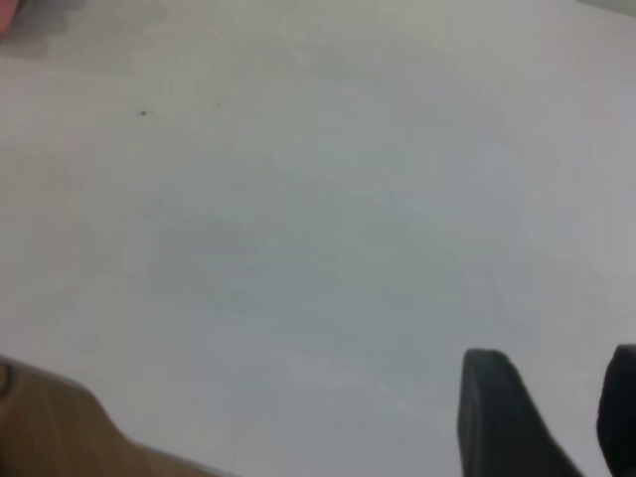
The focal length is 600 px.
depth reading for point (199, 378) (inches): 17.2
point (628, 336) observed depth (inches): 18.9
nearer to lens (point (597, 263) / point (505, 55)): point (597, 263)
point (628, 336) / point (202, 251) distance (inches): 13.6
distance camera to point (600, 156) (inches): 22.8
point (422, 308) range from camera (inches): 18.9
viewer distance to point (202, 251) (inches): 19.4
